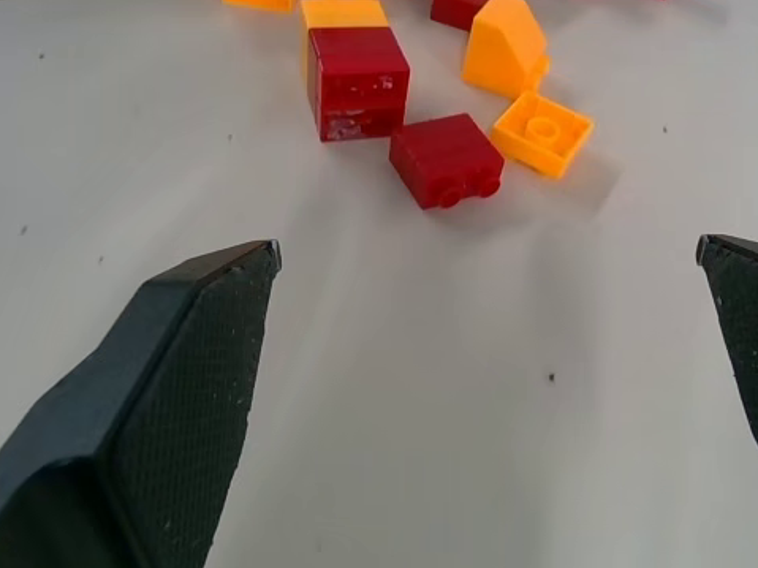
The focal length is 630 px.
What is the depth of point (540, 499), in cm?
15.4
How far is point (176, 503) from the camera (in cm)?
6.6
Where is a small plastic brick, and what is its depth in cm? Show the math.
Pixel: (443, 159)
Endpoints: (398, 174), (494, 147)
Apparent size = sqrt((494 - 398)**2 + (174 - 147)**2) = 100 px
True size ~ 3.5 cm
Depth = focal length * true size / apparent size = 630 * 3.5 / 100 = 22.1 cm
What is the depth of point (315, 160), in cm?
22.3
